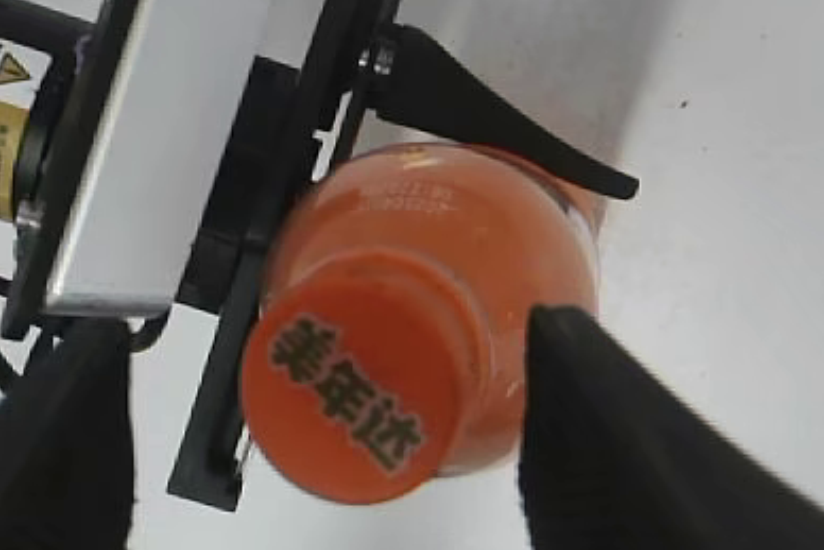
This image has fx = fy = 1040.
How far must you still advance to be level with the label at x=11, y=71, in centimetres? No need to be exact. Around 13 cm forward.
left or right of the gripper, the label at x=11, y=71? From what I can see, left.
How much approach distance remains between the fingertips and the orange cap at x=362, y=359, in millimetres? Close to 7 mm.
